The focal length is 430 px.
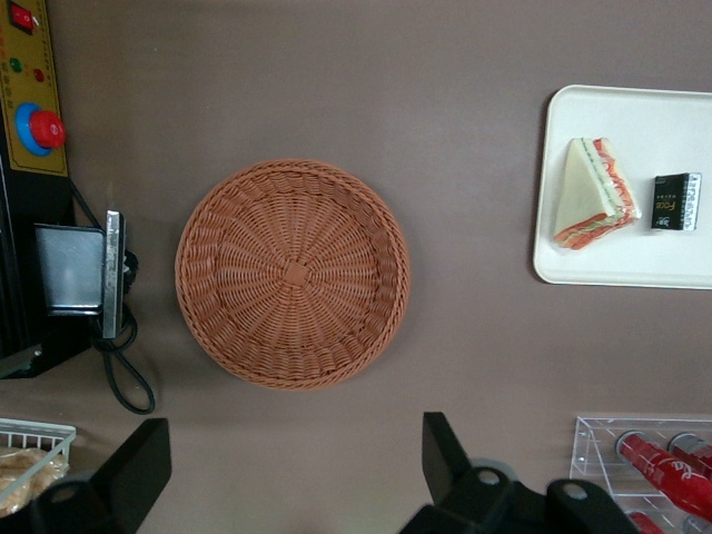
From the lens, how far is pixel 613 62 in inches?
22.42

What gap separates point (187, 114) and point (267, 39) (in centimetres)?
14.1

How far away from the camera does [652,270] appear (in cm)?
61.4

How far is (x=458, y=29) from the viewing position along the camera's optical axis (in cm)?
55.6

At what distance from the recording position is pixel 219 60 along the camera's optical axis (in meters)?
0.550

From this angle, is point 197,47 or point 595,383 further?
point 595,383

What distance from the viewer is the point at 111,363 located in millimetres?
602

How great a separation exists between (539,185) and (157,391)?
607mm

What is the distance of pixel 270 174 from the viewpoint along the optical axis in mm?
525

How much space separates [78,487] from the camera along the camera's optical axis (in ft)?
0.326

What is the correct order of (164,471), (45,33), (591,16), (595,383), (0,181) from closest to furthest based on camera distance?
1. (164,471)
2. (0,181)
3. (45,33)
4. (591,16)
5. (595,383)

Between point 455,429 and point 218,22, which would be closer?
point 218,22

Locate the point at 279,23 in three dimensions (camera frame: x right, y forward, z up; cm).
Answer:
(-10.1, 54.7, 31.7)

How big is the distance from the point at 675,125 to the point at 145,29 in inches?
28.01

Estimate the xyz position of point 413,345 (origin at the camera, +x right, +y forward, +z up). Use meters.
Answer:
(0.077, 0.616, -0.104)

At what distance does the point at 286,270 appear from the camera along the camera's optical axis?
579 mm

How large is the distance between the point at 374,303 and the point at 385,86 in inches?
11.27

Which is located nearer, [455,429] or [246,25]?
[246,25]

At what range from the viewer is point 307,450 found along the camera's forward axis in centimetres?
63.3

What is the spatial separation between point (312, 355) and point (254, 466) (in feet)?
0.659

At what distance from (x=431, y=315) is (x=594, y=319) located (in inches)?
9.44

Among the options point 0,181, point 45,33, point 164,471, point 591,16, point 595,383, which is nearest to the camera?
point 164,471

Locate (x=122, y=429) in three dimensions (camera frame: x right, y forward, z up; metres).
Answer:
(-0.340, 0.617, -0.227)
